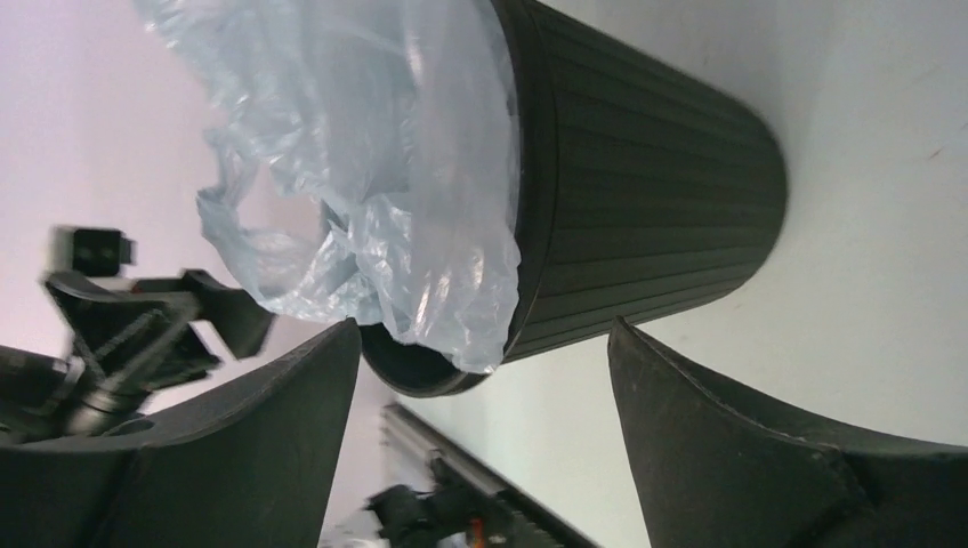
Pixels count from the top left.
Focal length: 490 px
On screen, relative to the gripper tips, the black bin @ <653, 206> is higher.
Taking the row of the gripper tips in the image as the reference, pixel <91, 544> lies below it.
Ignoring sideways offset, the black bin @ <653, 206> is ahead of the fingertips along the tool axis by 97 mm.
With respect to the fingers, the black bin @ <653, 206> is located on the right.
